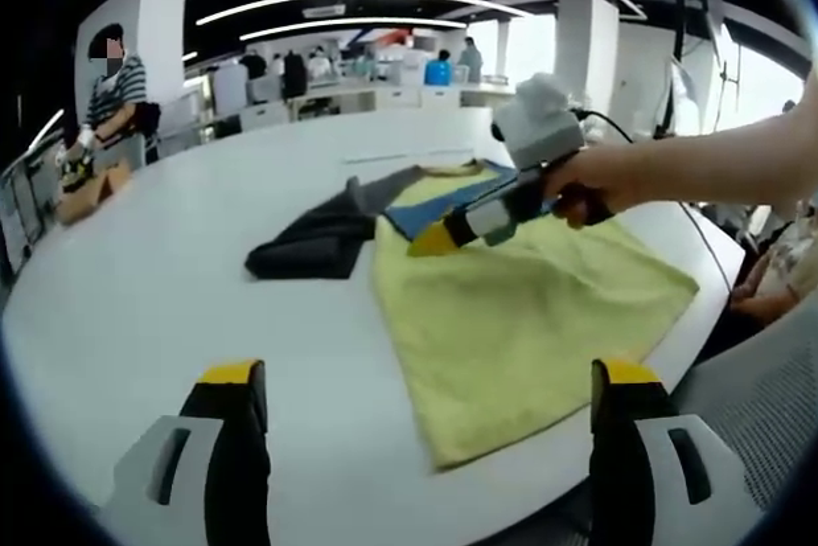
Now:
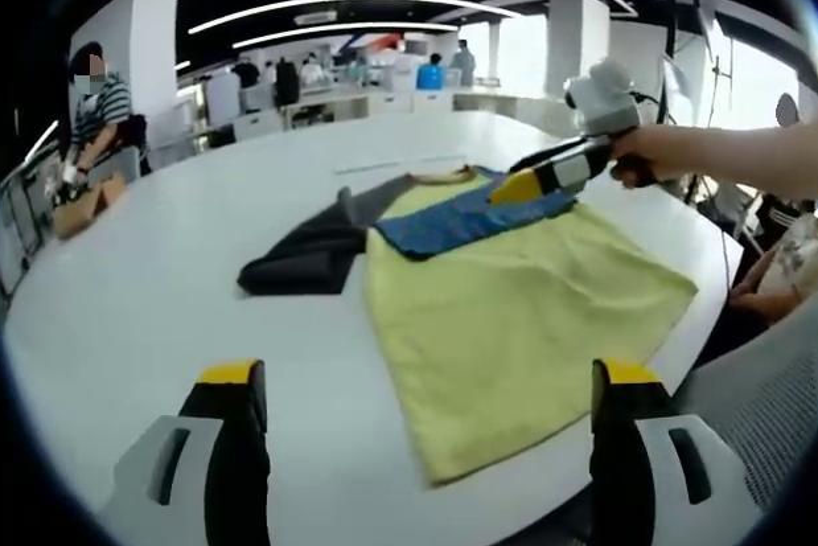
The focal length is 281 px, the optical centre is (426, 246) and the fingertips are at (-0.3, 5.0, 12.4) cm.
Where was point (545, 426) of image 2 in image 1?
[549, 413]
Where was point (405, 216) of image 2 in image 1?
[413, 205]
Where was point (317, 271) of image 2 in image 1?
[326, 256]
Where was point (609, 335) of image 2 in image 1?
[613, 327]
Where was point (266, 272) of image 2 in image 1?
[274, 255]
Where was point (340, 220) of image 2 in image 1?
[348, 207]
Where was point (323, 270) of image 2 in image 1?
[331, 255]
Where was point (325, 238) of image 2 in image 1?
[334, 224]
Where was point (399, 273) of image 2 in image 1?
[407, 259]
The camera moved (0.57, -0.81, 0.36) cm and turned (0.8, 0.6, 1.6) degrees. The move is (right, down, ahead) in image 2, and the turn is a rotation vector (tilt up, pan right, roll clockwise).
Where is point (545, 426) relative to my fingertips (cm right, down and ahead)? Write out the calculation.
In image 1: (549, 413)
Lens distortion: too large to triangulate
Estimated depth ~ 14.8 cm
Right of the camera ~ 8.0 cm
Down from the camera ~ 12.1 cm
From the fingertips = (right, down, depth) - fingertips = (8.0, 12.1, 14.8) - (-0.3, 5.0, 12.4) = (8.3, 7.1, 2.4) cm
Between the fingers? no
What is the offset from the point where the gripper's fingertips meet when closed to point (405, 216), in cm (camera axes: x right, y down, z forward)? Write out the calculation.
In image 1: (413, 205)
Lens distortion: small
With the camera's turn undone = (413, 205) rotated by (-0.8, -0.6, -1.6) degrees = (409, 209)
Disparity in y = 209 - 216 = -7 px, too small to triangulate
Estimated depth ~ 35.9 cm
Right of the camera = (x - centre x) * depth / focal length = (405 - 426) * 35.9 / 281 = -2.7 cm
Down from the camera = (y - centre y) * depth / focal length = (216 - 246) * 35.9 / 281 = -3.8 cm
From the fingertips = (right, down, depth) - fingertips = (-2.7, -3.8, 35.9) - (-0.3, 5.0, 12.4) = (-2.4, -8.8, 23.5) cm
Between the fingers? no
